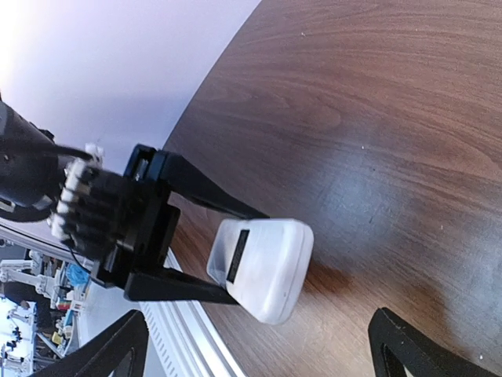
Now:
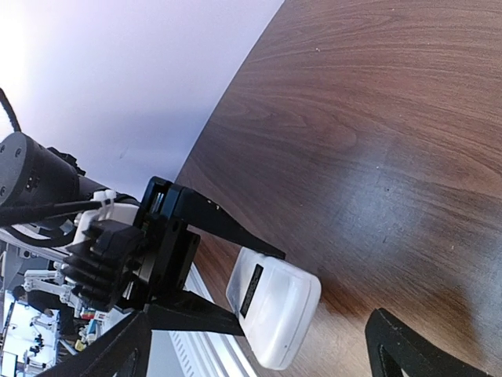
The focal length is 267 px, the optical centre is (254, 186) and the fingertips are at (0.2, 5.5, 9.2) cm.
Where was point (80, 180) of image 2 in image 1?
[59, 156]
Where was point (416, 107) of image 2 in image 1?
[403, 89]
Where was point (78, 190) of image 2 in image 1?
[57, 165]
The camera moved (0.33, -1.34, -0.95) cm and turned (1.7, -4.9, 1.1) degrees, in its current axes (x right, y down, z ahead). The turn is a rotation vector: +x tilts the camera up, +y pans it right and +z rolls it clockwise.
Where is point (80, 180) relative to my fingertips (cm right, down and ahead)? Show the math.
In image 1: (59, 156)
Lens distortion: too large to triangulate
Estimated depth ≈ 18.8 cm
Right of the camera ≈ -14.4 cm
Down from the camera ≈ -0.5 cm
Offset = (right, down, depth) - fingertips = (-14.4, -0.5, 18.8) - (0.2, 5.5, 9.2) = (-14.6, -6.0, 9.6) cm
Between the fingers? no
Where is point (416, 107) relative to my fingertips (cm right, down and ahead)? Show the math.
In image 1: (403, 89)
Lens distortion: too large to triangulate
Estimated depth ≈ 22.2 cm
Right of the camera ≈ 16.0 cm
Down from the camera ≈ -7.9 cm
Offset = (right, down, depth) - fingertips = (16.0, -7.9, 22.2) - (0.2, 5.5, 9.2) = (15.8, -13.4, 13.0) cm
Between the fingers? no
